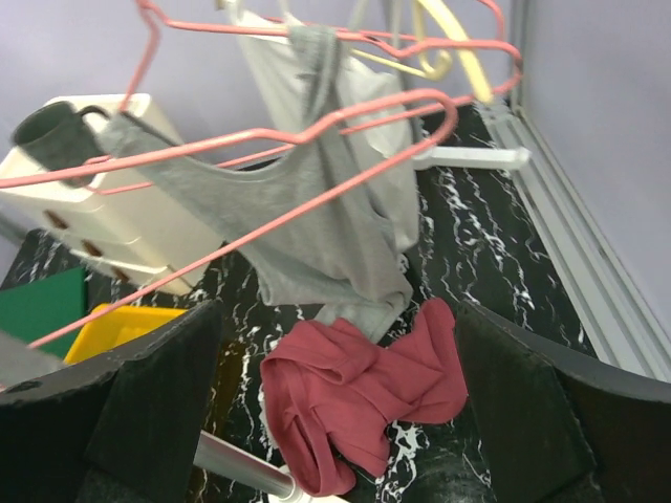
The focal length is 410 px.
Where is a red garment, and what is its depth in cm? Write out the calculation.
Position in the image: (337, 387)
Opposite edges: (353, 326), (378, 476)
Span in pixels = sqrt((378 - 353)**2 + (476 - 326)**2) = 152 px
Actual span ~ 18.6 cm
Distance from the camera = focal length * actual span / span in pixels = 410 * 18.6 / 152 = 50.2 cm
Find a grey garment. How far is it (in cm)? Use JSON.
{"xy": [331, 257], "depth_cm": 44.5}
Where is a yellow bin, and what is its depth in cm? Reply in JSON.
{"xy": [127, 324], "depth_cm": 72.0}
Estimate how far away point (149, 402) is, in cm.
9.3
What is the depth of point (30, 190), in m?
0.61
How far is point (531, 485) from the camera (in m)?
0.09
